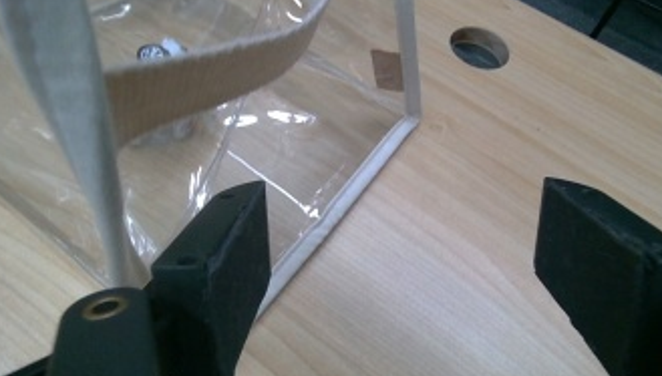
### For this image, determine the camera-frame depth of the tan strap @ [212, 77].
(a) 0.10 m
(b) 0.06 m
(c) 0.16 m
(a) 0.10 m

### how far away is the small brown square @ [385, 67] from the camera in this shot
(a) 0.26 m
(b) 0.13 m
(a) 0.26 m

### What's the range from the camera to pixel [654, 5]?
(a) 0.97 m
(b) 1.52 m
(b) 1.52 m

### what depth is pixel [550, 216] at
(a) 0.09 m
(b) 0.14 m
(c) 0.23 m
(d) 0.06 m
(a) 0.09 m

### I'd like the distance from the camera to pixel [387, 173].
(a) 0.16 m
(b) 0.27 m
(b) 0.27 m

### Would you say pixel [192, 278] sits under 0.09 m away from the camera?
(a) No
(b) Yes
(b) Yes

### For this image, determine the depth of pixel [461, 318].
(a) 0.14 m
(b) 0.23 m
(b) 0.23 m

